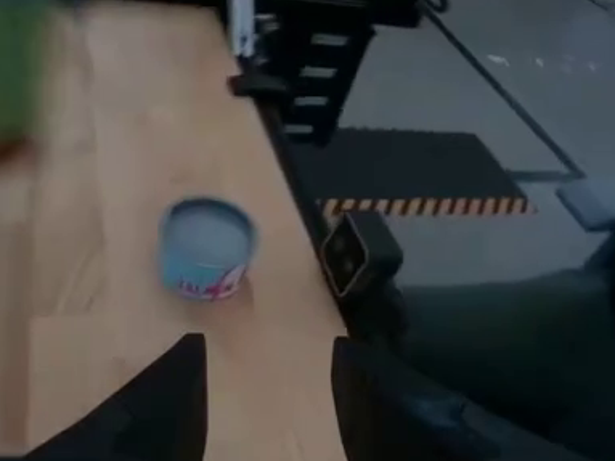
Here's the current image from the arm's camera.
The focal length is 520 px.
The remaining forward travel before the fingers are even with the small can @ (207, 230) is twenty-four centimetres.
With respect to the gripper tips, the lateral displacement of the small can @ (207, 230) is three centimetres to the left.
